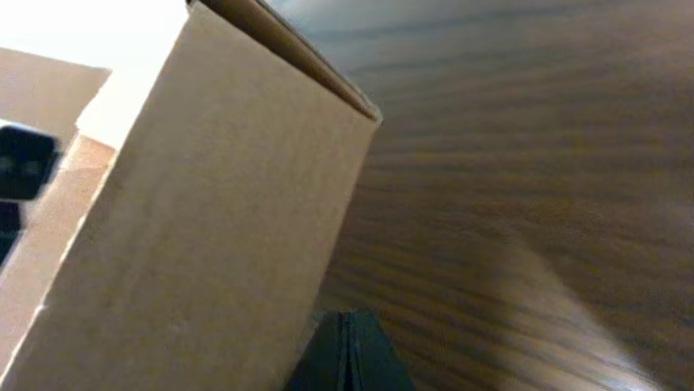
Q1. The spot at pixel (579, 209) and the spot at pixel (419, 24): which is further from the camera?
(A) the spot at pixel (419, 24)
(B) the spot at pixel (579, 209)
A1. A

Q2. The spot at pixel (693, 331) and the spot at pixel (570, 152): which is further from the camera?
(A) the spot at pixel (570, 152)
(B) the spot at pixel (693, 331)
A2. A

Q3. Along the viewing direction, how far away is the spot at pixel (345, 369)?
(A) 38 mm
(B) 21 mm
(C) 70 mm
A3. C

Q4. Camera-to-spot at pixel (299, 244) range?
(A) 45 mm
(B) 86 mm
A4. B

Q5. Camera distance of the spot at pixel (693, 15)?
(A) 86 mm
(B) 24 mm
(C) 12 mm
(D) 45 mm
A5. A

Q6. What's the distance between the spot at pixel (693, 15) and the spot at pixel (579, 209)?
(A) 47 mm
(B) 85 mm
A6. A

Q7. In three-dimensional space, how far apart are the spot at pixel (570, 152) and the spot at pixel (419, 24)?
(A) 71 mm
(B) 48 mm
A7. A

